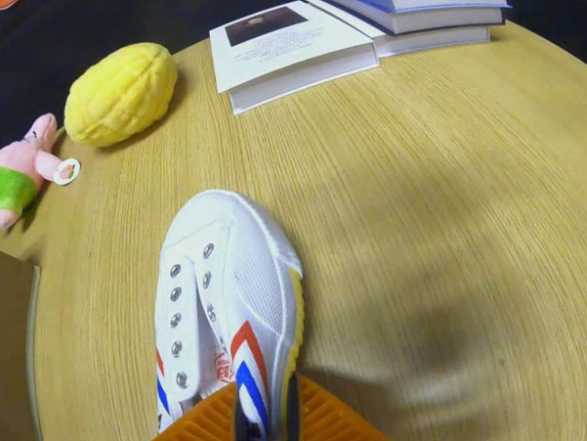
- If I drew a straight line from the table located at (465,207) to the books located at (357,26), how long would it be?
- Roughly 24.3 cm
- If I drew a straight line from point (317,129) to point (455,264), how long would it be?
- Roughly 16.3 cm
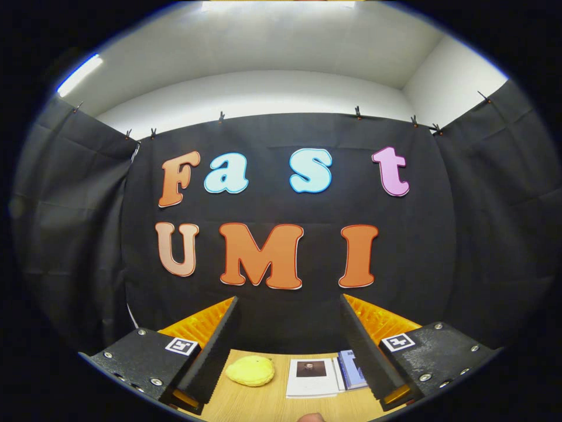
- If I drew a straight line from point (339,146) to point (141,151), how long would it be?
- Roughly 127.9 cm
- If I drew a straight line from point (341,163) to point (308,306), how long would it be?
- Roughly 73.6 cm
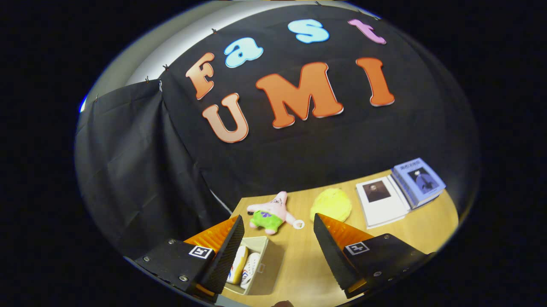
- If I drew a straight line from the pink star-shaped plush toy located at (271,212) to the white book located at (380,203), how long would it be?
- Roughly 44.9 cm
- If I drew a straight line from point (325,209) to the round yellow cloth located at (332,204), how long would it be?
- Roughly 3.1 cm
